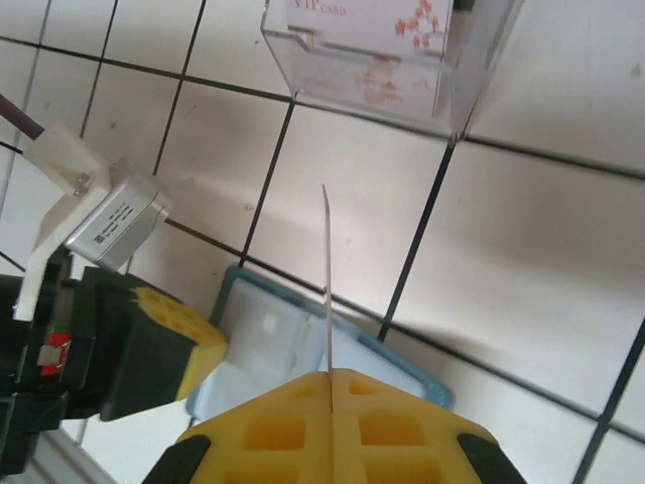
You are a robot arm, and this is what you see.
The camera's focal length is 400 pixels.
Query: What's the camera depth reading for the point at (229, 311)? Answer in inches. Answer in JSON.
Result: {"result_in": 9.7}
Query: More than 2.7 inches between the camera and the point at (140, 225)? Answer in JSON.
Result: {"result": true}
Query: What's the camera's distance to the whitish card @ (375, 22)? Answer in inches. Answer in JSON.
Result: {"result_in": 7.0}
